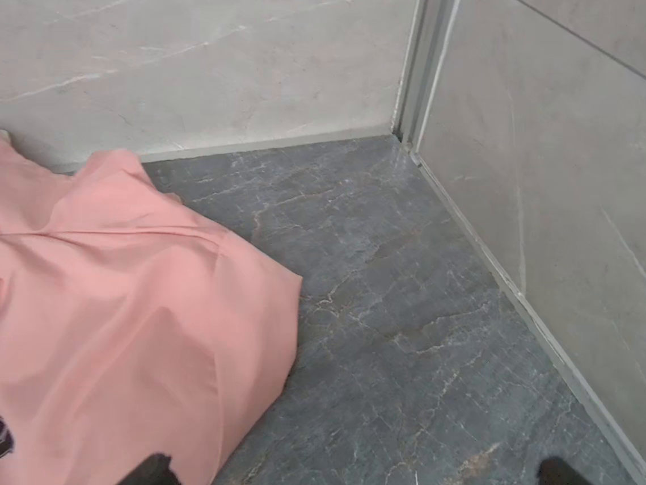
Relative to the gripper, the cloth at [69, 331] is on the left.
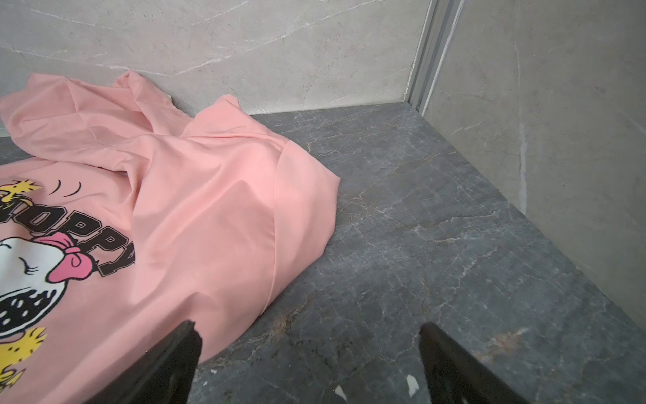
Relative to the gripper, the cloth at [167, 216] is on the left.
